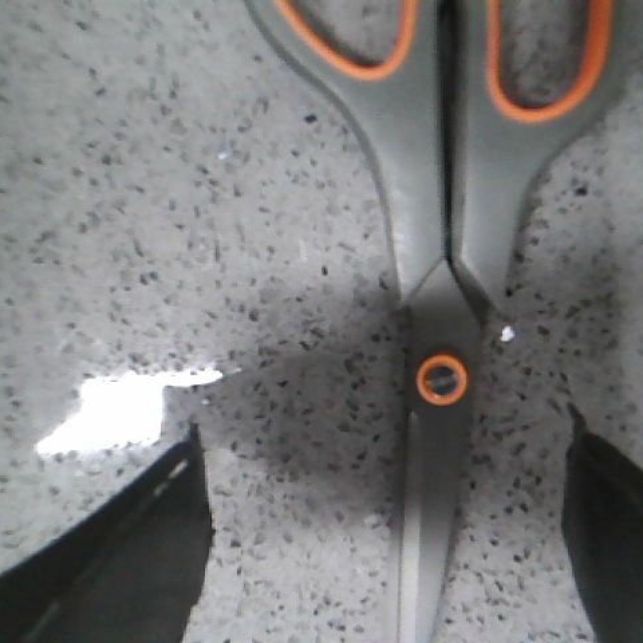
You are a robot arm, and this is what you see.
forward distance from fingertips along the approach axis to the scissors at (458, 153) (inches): 1.5
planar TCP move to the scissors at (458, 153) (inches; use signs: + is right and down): [0.6, -2.1]
